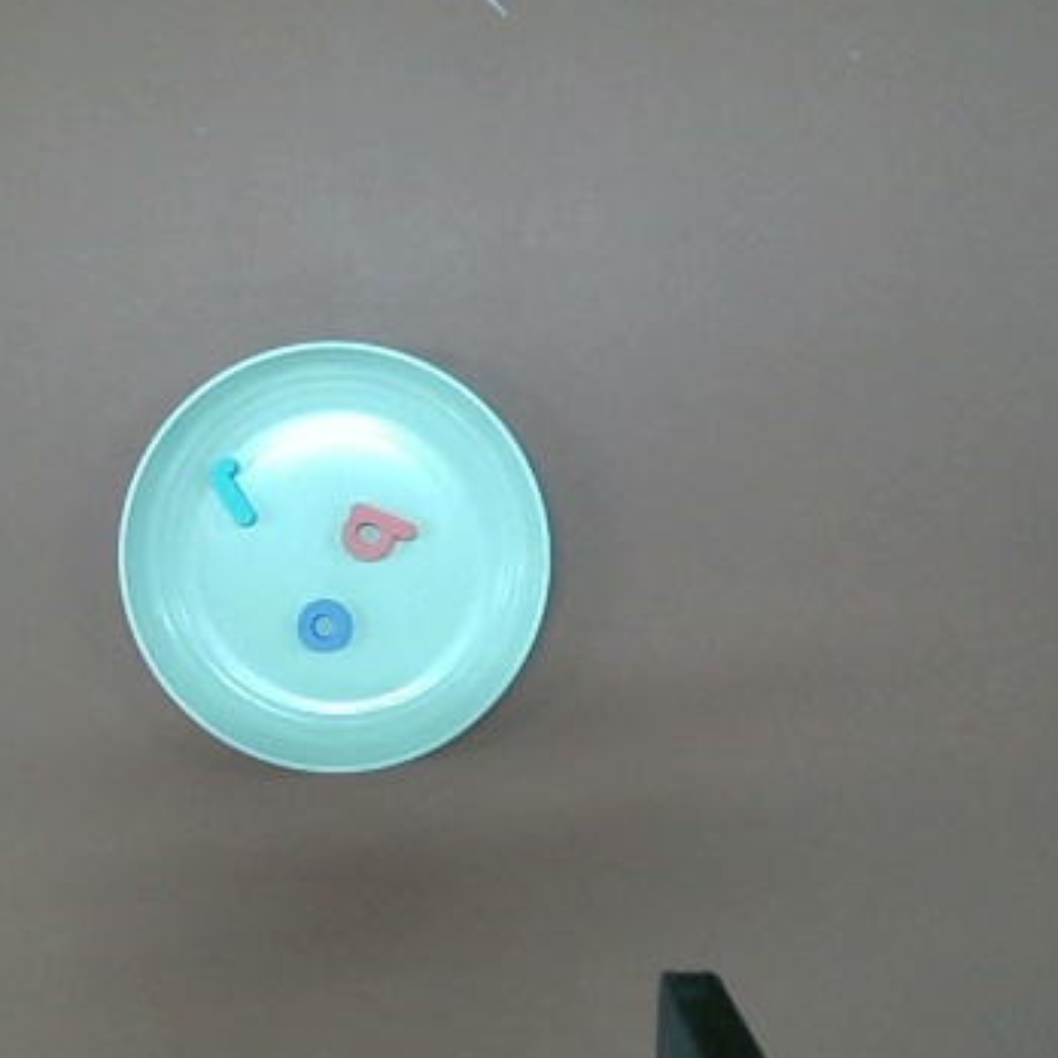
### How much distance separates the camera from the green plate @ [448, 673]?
55.2 cm.

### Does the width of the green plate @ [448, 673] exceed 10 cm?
Yes.

